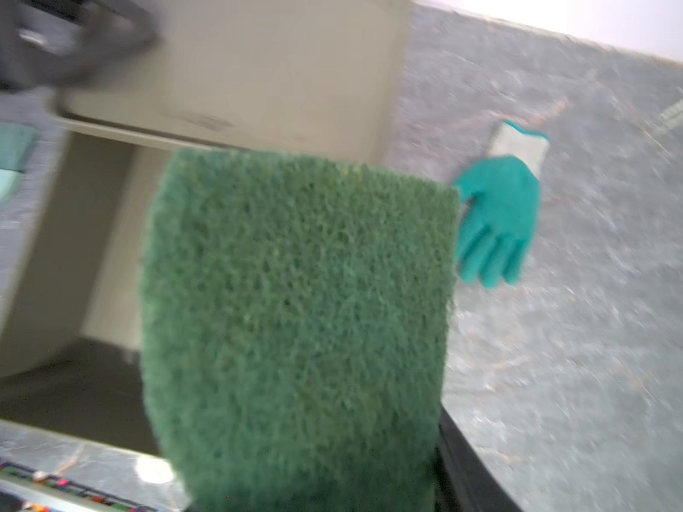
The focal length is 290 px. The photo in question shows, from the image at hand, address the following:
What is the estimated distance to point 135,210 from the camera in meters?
0.230

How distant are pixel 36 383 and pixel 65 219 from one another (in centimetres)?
9.9

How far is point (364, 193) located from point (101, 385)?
0.247 meters

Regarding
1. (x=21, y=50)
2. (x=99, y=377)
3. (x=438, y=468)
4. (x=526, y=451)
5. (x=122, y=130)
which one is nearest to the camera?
(x=438, y=468)

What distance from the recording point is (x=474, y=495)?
5.1 cm

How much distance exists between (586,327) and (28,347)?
1.730 feet

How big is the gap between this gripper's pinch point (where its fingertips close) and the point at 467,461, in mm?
44

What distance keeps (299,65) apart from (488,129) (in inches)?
12.92

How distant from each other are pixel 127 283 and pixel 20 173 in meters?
0.340

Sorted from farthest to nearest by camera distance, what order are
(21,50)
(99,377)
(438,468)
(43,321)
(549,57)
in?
(549,57), (99,377), (43,321), (21,50), (438,468)

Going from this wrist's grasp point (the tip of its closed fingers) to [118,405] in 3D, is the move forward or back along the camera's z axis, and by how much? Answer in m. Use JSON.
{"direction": "forward", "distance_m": 0.098}

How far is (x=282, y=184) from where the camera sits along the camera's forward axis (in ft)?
0.202

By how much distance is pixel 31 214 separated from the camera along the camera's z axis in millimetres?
384

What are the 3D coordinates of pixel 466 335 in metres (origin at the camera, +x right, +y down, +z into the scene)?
(0.154, 0.090, 0.350)

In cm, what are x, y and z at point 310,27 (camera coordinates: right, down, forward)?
(-2.0, -14.2, 18.9)

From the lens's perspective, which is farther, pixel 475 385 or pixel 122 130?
pixel 475 385

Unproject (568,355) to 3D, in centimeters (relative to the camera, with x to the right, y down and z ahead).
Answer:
(27.8, 11.3, 34.5)

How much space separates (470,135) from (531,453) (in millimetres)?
380

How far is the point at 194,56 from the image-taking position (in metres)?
0.184

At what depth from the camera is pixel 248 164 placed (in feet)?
0.200

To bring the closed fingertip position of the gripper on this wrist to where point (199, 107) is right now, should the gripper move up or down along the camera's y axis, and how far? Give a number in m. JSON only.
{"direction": "up", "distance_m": 0.134}

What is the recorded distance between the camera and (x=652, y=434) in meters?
0.328

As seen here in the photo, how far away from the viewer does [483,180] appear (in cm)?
36.7

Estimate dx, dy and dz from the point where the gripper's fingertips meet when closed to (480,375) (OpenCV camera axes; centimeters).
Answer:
(16.3, 8.4, 24.6)

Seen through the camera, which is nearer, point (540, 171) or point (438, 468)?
point (438, 468)

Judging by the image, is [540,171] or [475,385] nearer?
[475,385]

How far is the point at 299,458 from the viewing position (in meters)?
0.059
